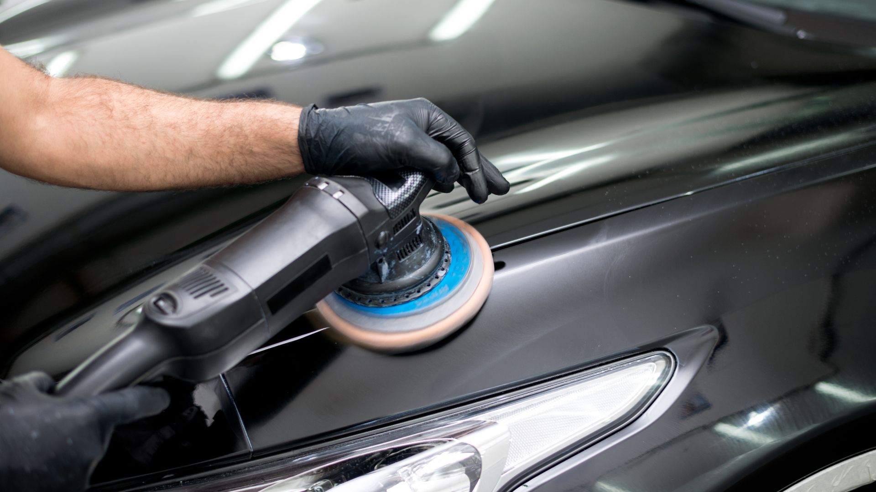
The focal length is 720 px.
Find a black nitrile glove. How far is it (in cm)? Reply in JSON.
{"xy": [396, 145], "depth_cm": 63.1}
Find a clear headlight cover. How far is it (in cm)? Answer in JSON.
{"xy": [472, 439], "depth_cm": 54.9}
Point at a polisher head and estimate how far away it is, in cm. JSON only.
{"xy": [421, 305], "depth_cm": 62.3}
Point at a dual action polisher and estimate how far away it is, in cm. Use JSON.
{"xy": [301, 270], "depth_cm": 54.2}
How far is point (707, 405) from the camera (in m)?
0.592
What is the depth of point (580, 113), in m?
0.727
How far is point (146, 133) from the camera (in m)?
0.760
